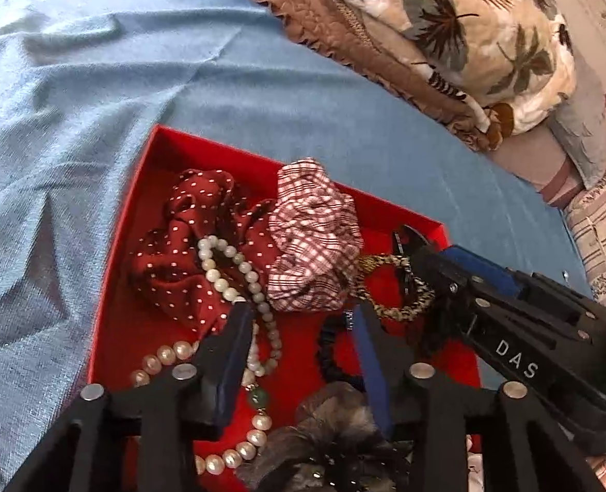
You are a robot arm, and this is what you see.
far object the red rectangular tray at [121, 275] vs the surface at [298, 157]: the surface at [298, 157]
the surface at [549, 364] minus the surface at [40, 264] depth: -40 mm
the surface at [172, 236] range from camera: 140 mm
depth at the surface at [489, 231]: 378 mm
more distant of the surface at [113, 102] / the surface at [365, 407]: the surface at [113, 102]
